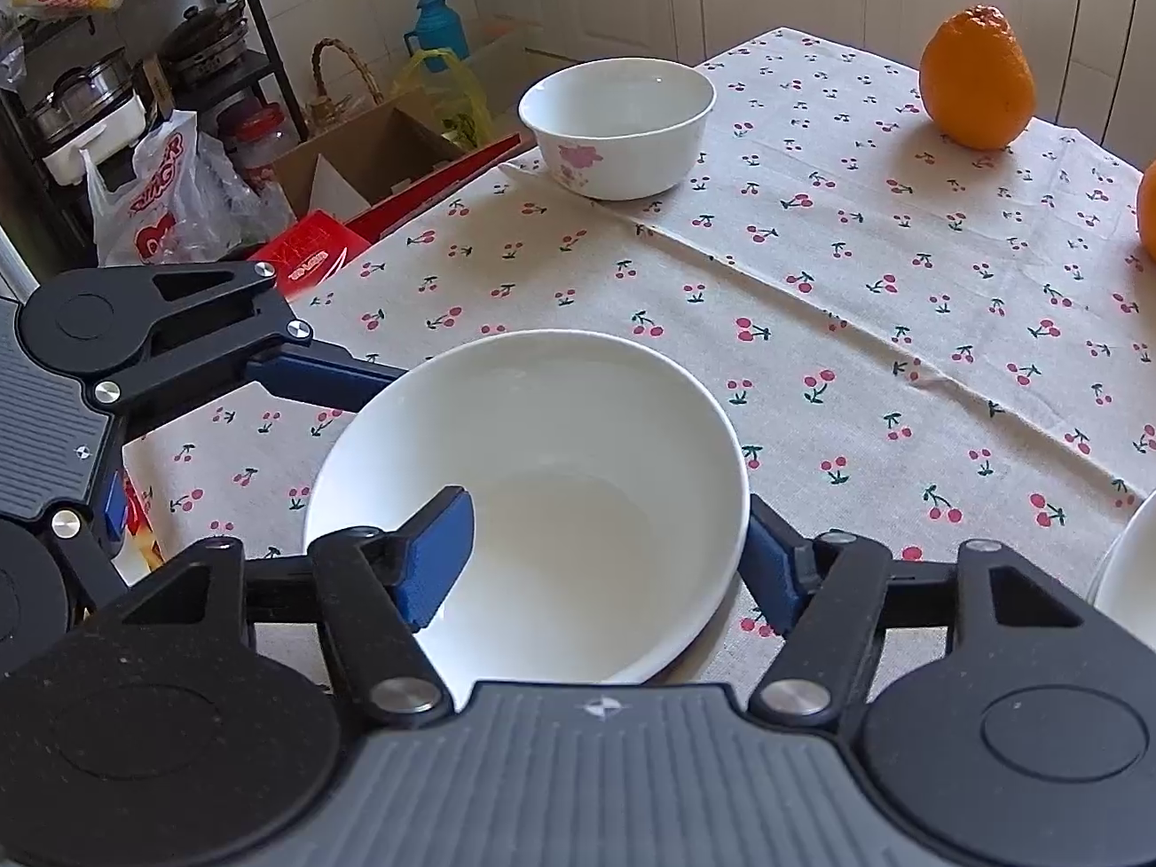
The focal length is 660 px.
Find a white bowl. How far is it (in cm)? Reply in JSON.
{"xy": [636, 157], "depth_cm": 32.6}
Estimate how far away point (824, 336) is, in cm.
28.3
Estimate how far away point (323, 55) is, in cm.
150.3
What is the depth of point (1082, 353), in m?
0.255
